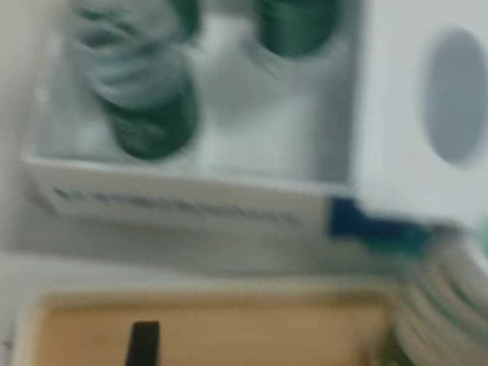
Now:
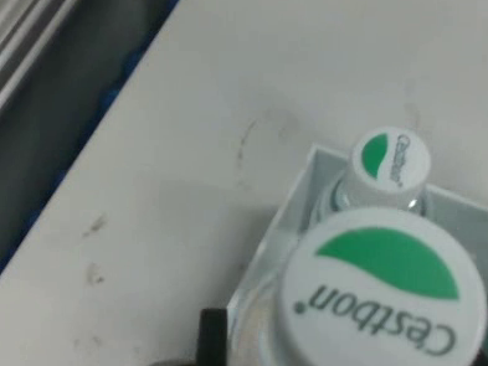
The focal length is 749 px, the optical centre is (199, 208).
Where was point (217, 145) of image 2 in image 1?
out of view
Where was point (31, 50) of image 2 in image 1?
out of view
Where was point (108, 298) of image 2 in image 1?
out of view
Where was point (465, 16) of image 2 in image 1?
out of view
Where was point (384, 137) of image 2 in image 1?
out of view
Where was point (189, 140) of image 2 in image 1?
out of view
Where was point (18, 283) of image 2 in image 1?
out of view
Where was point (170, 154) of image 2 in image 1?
out of view
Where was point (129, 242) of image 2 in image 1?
out of view
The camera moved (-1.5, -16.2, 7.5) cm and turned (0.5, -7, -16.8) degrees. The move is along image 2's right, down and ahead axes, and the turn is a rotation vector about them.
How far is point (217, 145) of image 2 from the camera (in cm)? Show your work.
Same point in image 1: out of view, so can't triangulate
Depth by eye: about 52.8 cm
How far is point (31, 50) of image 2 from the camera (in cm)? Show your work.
Same point in image 1: out of view, so can't triangulate
Depth by eye: about 68.0 cm
